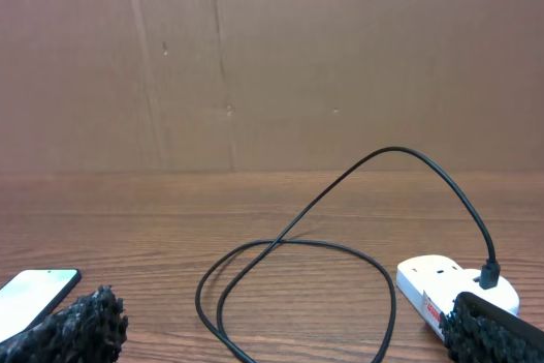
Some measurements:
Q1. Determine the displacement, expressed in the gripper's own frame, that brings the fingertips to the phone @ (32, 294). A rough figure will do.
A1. 0.28 metres left / 0.18 metres down / 0.20 metres forward.

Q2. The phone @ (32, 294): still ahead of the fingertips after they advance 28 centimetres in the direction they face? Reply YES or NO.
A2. NO.

